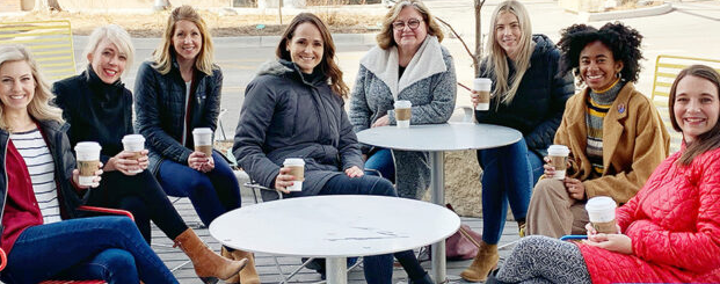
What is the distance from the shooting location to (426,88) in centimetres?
519

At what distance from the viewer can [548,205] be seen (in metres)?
4.07

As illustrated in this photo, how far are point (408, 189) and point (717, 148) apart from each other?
7.78 ft

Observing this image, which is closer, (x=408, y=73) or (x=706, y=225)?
(x=706, y=225)

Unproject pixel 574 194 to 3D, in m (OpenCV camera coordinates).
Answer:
(0.95, 0.23, 4.12)

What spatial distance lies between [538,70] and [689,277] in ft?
7.06

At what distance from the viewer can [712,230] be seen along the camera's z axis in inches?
116

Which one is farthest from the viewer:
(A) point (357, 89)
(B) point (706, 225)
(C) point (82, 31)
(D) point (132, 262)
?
(C) point (82, 31)

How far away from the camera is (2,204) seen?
3.65m

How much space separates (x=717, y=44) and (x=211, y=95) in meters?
10.6

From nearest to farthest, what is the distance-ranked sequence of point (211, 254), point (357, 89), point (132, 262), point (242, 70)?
point (132, 262) → point (211, 254) → point (357, 89) → point (242, 70)

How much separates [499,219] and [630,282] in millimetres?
1835

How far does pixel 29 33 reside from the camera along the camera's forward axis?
749 cm

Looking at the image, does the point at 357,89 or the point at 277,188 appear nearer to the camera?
the point at 277,188

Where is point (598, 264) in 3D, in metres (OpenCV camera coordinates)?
(0.79, 0.41, 3.09)

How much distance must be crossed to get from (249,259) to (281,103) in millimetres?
866

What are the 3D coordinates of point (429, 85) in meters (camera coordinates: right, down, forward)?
(0.39, -0.32, 5.19)

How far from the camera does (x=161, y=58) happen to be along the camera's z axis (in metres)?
5.04

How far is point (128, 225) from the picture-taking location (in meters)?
3.71

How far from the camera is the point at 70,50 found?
7712mm

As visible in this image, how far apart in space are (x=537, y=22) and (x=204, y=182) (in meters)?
13.2

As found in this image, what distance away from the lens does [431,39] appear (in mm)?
5177
